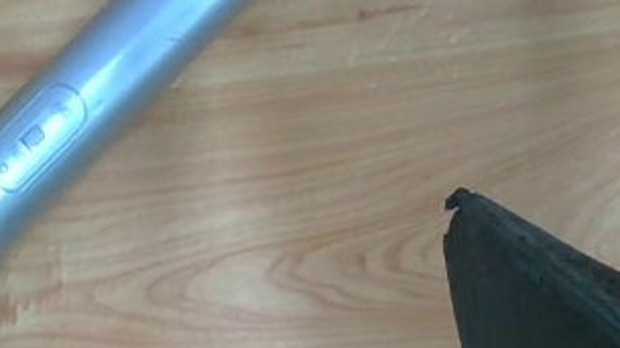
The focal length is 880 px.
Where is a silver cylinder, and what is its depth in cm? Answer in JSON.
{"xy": [17, 167], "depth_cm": 26.9}
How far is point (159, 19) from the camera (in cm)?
26.8
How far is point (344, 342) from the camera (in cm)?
29.5
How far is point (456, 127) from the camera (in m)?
0.287
